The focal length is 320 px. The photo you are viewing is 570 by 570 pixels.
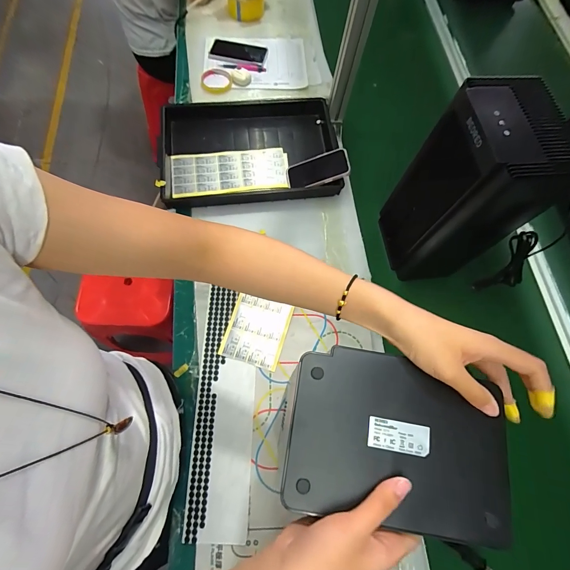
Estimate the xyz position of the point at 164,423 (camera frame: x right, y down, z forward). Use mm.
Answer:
(-169, 194, 452)

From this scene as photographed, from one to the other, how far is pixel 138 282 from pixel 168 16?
0.940 meters

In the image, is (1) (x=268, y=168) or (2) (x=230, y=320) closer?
(2) (x=230, y=320)

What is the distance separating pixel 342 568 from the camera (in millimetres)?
236

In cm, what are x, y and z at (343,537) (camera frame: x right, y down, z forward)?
(4.4, 19.2, 24.5)

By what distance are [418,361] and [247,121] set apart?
801mm

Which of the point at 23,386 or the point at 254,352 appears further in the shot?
the point at 254,352

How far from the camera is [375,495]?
0.863 ft

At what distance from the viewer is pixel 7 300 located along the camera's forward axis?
0.212 metres

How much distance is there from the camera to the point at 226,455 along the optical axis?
0.588m

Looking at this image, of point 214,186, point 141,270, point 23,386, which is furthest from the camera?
point 214,186

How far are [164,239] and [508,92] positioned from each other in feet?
1.760

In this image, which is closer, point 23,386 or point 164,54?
point 23,386

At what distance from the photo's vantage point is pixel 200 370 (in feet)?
2.107

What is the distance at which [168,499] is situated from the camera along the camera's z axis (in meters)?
0.448

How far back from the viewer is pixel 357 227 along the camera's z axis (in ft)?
2.539

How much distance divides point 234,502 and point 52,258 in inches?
20.11

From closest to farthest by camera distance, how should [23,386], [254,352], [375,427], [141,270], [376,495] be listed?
1. [23,386]
2. [376,495]
3. [375,427]
4. [141,270]
5. [254,352]

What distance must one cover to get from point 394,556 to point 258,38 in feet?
3.986

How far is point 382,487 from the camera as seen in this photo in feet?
0.876

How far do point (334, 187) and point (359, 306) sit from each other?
0.508 metres

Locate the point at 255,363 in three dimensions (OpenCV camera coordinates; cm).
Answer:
(-5.8, 15.8, 64.9)

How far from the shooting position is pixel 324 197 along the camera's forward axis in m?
0.786
